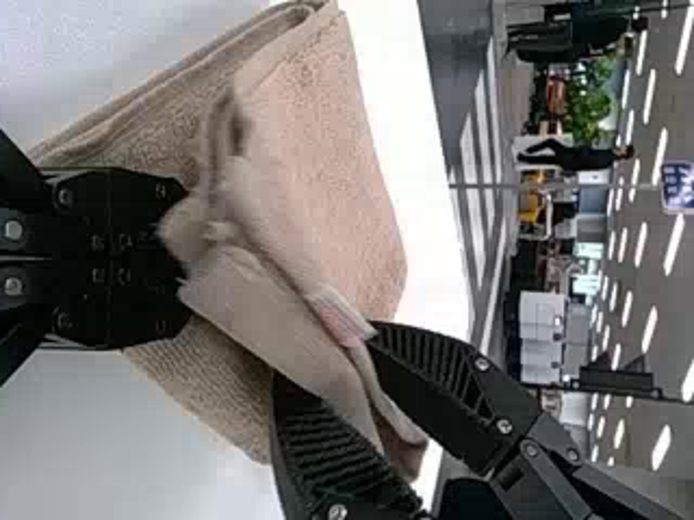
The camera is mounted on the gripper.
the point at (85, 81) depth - 15.7 centimeters
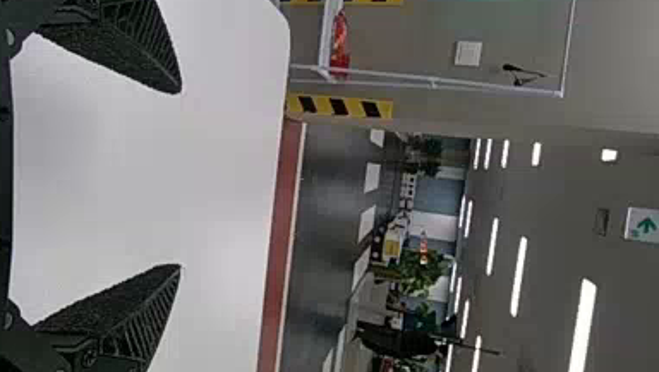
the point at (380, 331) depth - 686.9 centimeters
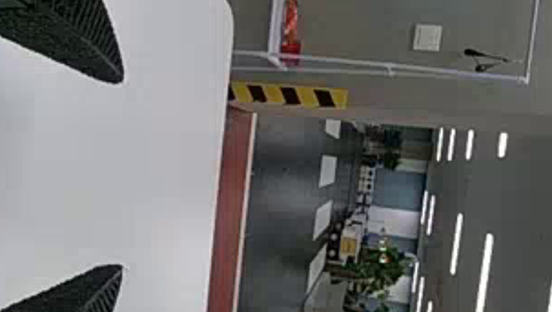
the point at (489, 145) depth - 673.2 centimeters
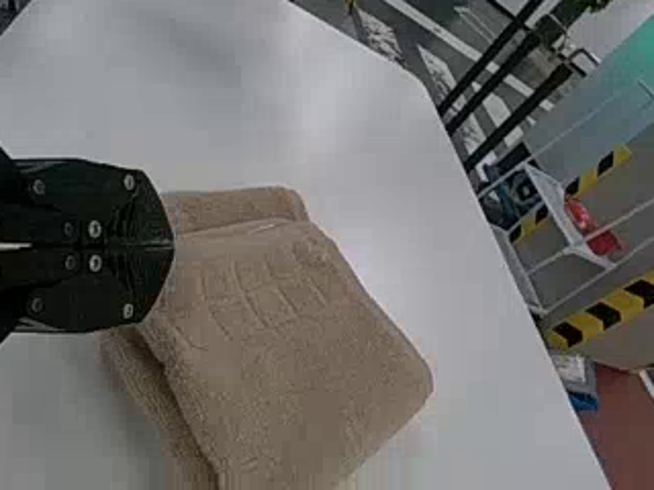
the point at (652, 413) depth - 235.8 centimeters
